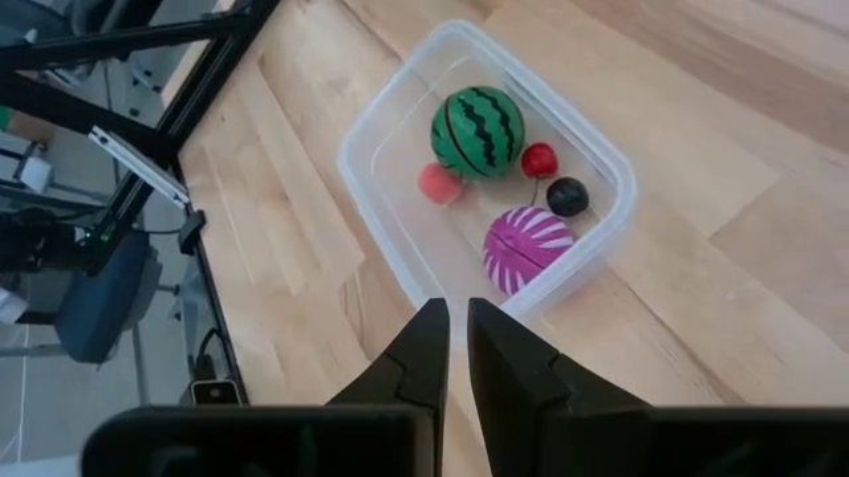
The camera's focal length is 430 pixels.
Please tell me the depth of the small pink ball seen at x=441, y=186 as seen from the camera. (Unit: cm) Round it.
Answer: around 31 cm
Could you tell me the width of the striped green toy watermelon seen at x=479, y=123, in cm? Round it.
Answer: around 6 cm
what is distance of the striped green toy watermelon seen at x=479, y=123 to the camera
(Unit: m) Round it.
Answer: around 0.26 m
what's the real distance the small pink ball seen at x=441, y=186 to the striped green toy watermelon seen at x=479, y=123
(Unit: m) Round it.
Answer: around 0.06 m
